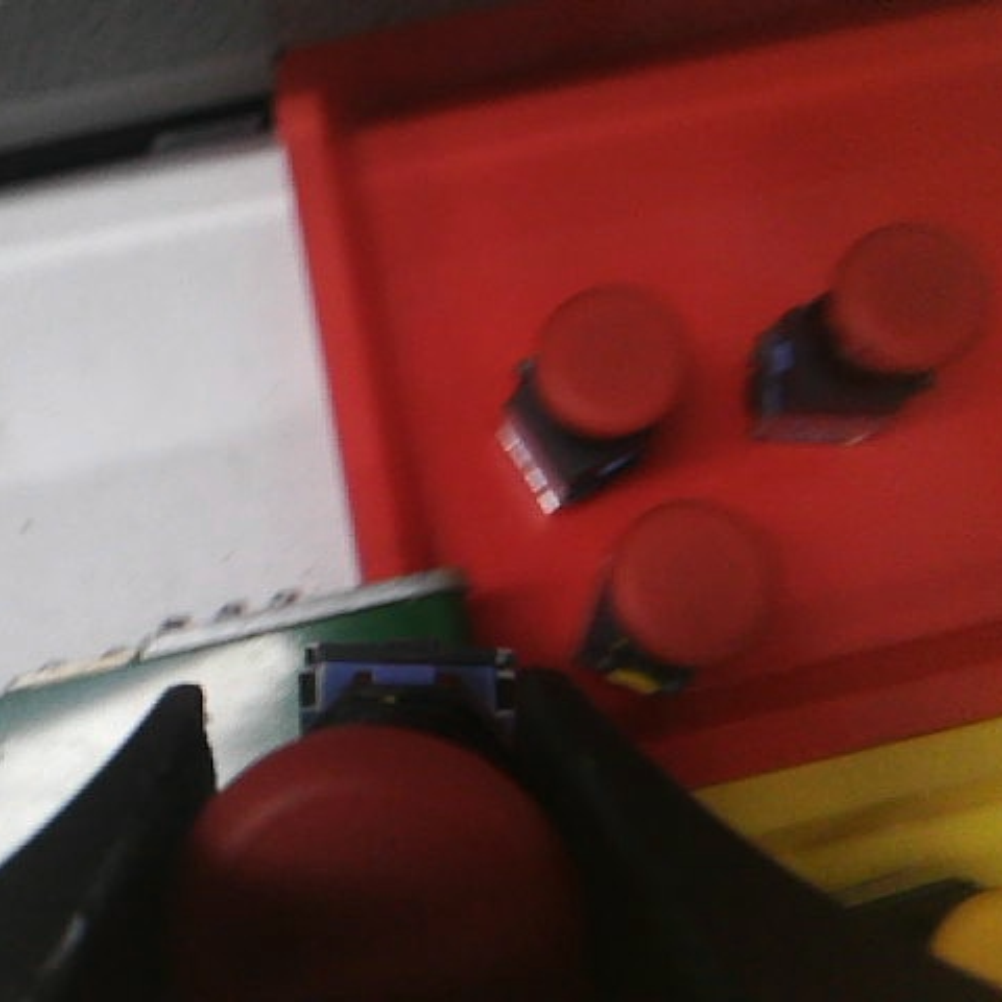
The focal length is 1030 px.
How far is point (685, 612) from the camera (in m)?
0.236
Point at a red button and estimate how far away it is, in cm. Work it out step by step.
Position in the image: (372, 865)
Opposite edges: (191, 863), (568, 863)
Size in the image = 568 − 191 = 377 px
True size ≈ 3.1 cm
Depth = focal length × true size / size in the image = 1030 × 3.1 / 377 = 8.5 cm
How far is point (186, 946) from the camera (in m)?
0.083
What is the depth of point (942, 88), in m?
0.354
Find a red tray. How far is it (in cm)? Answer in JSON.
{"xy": [383, 188], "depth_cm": 35.3}
